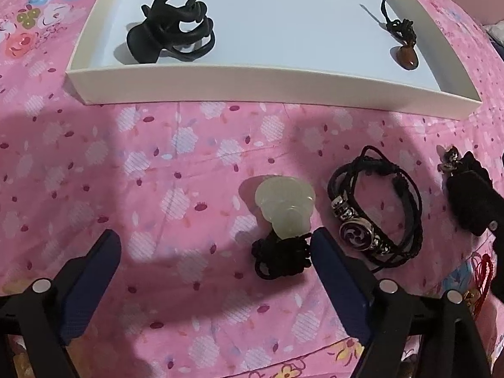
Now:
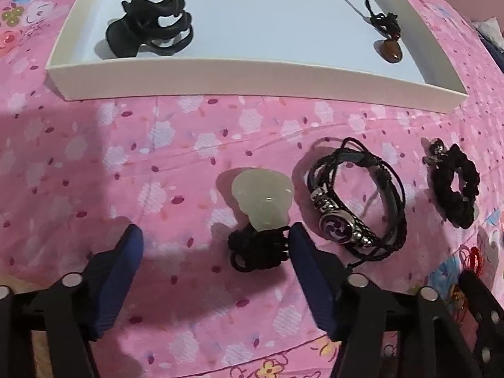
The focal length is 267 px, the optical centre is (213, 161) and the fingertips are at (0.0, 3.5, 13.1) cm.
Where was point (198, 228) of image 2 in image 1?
[221, 235]
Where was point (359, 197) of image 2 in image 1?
[378, 205]
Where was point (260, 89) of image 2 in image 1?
[281, 96]
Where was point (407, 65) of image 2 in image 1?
[422, 72]
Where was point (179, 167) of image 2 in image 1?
[202, 174]
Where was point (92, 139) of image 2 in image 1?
[113, 144]
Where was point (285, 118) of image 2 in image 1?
[306, 125]
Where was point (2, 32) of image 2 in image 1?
[18, 34]
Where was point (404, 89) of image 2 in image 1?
[419, 97]
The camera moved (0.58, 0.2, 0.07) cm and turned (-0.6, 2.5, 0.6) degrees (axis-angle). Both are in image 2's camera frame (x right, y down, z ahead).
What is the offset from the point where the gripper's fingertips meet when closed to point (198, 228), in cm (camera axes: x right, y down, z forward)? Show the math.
In image 1: (221, 235)
Lens distortion: too large to triangulate
Depth: about 12.7 cm
Right of the camera = (x - centre x) * depth / focal length = (198 - 213) * 12.7 / 267 = -0.7 cm
Down from the camera = (y - centre y) * depth / focal length = (228 - 161) * 12.7 / 267 = 3.2 cm
From the fingertips = (right, down, depth) - fingertips = (-0.7, 3.2, 12.7) - (0.0, 3.5, 13.1) = (-0.7, -0.3, -0.4) cm
Would closing now pinch that exact spot? yes
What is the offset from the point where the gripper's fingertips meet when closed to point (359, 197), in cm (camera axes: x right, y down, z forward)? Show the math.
In image 1: (378, 205)
Lens distortion: too large to triangulate
Depth: about 13.8 cm
Right of the camera: about 8.6 cm
Down from the camera: about 2.1 cm
From the fingertips = (right, down, depth) - fingertips = (8.6, 2.1, 13.8) - (0.0, 3.5, 13.1) = (8.6, -1.4, 0.7) cm
Would closing now pinch that exact spot? no
